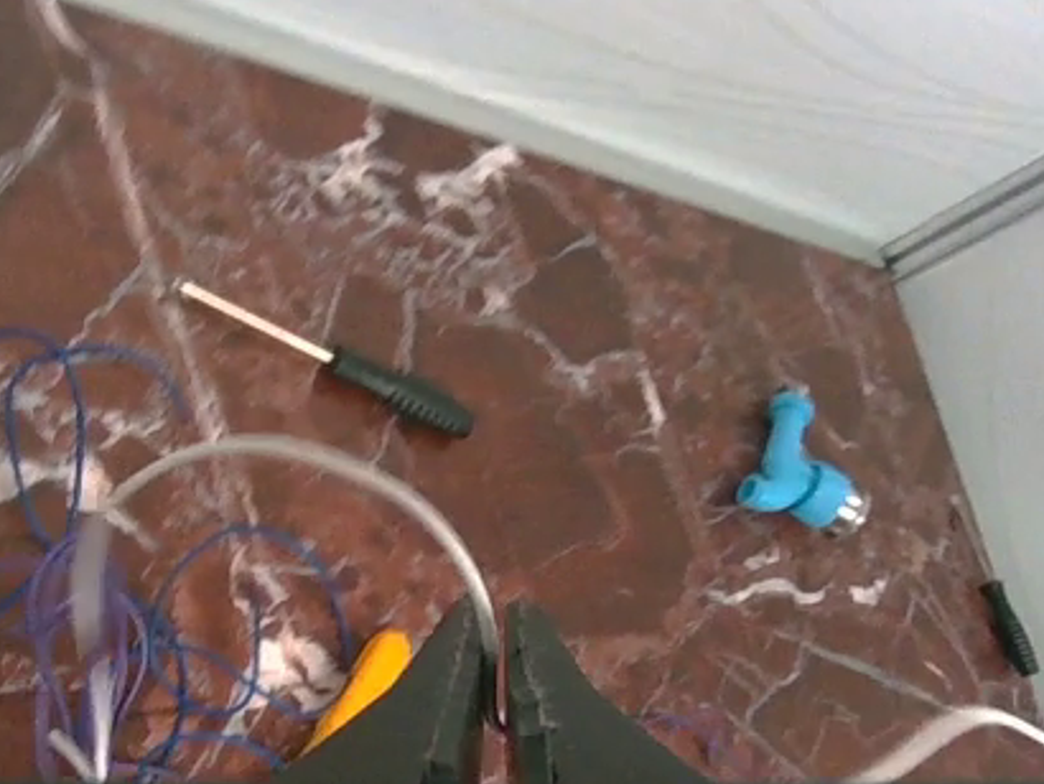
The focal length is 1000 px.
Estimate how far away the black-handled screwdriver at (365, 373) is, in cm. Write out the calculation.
True size ≈ 14.0 cm
Endpoints: (179, 281), (471, 426)
Apparent size = √((471 - 179)² + (426 - 281)²) = 326 px
Distance = focal length × true size / apparent size = 1000 × 14.0 / 326 = 42.9 cm
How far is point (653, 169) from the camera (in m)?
0.665
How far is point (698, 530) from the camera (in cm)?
56.3
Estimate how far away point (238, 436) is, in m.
0.395
